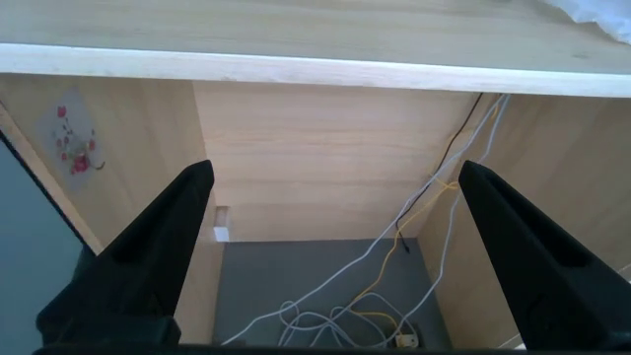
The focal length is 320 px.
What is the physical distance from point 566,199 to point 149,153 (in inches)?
28.94

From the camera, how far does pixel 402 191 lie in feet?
3.33

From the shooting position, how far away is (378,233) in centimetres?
116.8

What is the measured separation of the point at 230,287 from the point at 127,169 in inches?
28.02

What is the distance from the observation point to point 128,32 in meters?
0.21

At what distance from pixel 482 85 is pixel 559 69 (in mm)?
55

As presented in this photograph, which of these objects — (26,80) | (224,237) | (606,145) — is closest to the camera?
(26,80)

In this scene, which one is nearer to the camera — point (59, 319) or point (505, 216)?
point (59, 319)

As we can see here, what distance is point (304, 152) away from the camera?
865 mm

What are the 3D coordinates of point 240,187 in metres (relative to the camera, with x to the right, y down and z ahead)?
(-0.202, 0.003, 0.937)

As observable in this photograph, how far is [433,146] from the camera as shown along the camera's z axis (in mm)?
883

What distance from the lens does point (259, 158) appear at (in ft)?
2.83

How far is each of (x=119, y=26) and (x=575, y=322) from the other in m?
0.27

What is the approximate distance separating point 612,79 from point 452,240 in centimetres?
80.9

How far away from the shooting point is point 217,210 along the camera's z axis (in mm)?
975

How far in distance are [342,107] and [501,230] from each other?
0.70 metres

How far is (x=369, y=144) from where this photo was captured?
86.5 cm

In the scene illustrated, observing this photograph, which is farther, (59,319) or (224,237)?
(224,237)

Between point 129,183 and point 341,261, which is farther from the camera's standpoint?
point 341,261

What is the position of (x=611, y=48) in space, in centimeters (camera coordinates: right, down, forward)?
(24.2, -11.2, 26.1)

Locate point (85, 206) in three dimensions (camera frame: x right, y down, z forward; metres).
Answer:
(-0.224, 0.019, 0.326)

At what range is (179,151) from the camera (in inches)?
24.18

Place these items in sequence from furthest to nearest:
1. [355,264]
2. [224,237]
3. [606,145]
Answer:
[355,264] → [224,237] → [606,145]
